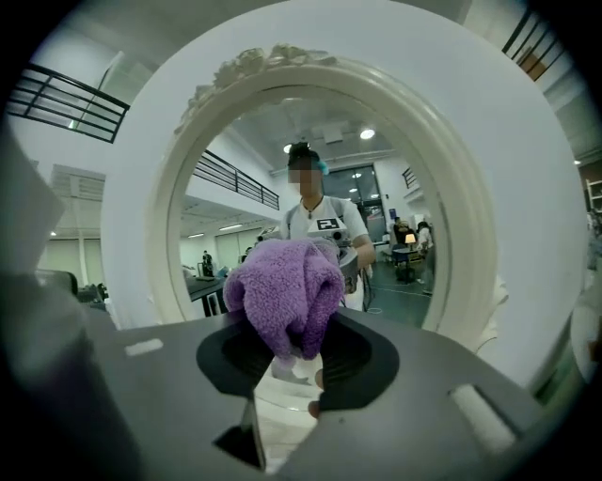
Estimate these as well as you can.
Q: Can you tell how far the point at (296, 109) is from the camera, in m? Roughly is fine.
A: about 3.4 metres
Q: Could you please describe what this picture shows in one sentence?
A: A fisheye view shows a fuzzy purple cloth at a gripper in front of a round, ornate white-framed mirror, which reflects a person in a white shirt standing in a large indoor room.
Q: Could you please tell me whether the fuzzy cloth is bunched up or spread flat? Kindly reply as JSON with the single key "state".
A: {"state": "bunched up"}
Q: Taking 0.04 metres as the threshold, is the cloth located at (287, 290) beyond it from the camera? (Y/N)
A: Y
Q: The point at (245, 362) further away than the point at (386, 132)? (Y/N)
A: N
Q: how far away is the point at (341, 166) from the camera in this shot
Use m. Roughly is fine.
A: about 5.4 metres
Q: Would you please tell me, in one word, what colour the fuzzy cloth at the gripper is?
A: Purple
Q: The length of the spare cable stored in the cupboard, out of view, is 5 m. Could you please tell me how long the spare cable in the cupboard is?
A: The spare cable is 5 m long.
